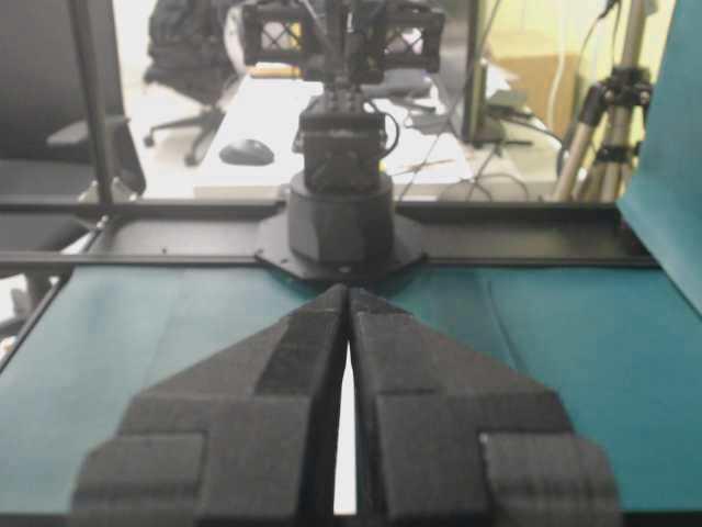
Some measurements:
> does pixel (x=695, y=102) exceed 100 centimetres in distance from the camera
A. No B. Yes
A
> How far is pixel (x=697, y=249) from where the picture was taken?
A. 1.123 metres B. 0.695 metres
B
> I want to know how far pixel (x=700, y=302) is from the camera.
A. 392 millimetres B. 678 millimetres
B
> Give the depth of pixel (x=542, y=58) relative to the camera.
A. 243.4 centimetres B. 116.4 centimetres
A
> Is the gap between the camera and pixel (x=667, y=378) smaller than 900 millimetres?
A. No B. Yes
B
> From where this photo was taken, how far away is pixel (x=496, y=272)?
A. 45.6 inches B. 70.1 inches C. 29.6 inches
C
